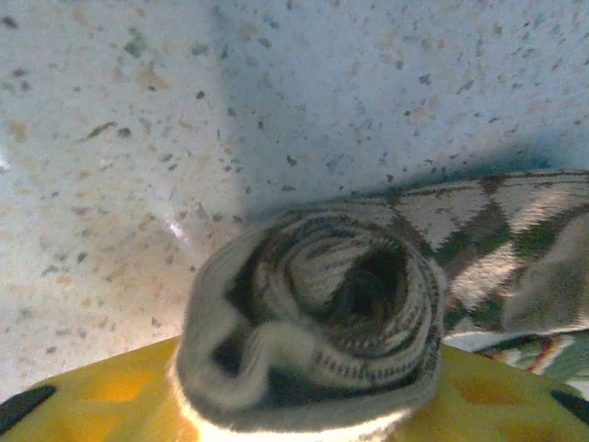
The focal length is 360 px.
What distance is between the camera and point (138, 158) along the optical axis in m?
0.072

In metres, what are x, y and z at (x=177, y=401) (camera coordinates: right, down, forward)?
(-0.022, 0.034, 0.066)

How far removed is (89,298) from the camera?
87 millimetres

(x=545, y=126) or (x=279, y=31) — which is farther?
(x=545, y=126)

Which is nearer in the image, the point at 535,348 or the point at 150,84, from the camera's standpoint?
the point at 150,84

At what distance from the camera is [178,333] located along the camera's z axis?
0.105 meters

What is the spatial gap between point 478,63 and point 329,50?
0.137ft

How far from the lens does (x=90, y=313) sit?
9.0 cm

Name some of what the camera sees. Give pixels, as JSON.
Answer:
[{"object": "spiral roll", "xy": [313, 308]}]

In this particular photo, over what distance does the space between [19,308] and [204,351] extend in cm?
5.0

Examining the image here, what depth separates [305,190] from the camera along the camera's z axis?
0.301 feet

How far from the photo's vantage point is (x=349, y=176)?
94 millimetres

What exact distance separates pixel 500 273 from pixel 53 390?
0.374 feet

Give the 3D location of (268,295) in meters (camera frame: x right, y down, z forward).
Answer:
(-0.005, 0.014, 0.067)

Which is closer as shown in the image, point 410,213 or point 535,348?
point 410,213

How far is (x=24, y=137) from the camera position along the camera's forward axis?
0.063 meters

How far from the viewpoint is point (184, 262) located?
0.299ft

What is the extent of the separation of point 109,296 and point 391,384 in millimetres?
69
